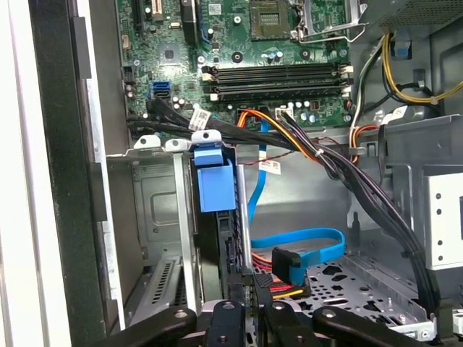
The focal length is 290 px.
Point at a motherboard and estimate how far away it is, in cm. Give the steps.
Location: (222, 57)
Opposite edges: (123, 63), (348, 63)
Apparent size = 348 - 123 = 225 px
Real size: about 24.1 cm
Distance from the camera = focal length * real size / apparent size = 290 * 24.1 / 225 = 31.1 cm
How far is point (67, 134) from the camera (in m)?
0.146
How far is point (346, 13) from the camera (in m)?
0.310
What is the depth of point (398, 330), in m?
0.175
